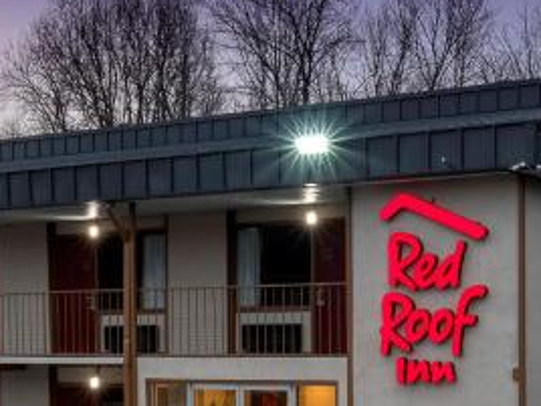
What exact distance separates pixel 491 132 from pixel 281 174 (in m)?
3.24

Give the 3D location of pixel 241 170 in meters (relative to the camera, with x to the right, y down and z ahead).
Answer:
(-0.42, -0.47, 16.93)

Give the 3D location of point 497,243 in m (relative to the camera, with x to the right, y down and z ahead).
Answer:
(3.03, 0.53, 15.03)

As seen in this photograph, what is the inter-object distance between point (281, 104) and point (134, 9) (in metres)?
10.2

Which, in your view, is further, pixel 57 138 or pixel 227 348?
pixel 57 138

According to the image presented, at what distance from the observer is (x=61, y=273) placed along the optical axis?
853 inches

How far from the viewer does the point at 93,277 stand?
21.2 m

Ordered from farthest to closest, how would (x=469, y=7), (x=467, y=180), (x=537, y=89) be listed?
(x=469, y=7) > (x=537, y=89) > (x=467, y=180)

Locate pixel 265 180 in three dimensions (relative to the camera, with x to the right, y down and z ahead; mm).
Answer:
(-68, -319, 16658)

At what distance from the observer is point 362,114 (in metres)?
26.0

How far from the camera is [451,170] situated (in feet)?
49.1

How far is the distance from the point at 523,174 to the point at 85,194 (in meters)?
7.36

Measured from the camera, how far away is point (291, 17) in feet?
166

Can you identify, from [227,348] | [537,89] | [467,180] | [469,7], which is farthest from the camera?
[469,7]

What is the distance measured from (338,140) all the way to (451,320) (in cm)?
295

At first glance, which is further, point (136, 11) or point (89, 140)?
point (136, 11)

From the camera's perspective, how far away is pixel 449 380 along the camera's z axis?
1528 centimetres

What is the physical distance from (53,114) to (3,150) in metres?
22.5

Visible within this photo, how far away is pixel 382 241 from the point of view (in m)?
16.0

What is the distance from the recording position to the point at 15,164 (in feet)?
99.8

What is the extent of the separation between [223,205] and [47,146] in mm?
14780

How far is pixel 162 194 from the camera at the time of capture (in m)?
17.8

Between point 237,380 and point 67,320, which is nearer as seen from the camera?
point 237,380
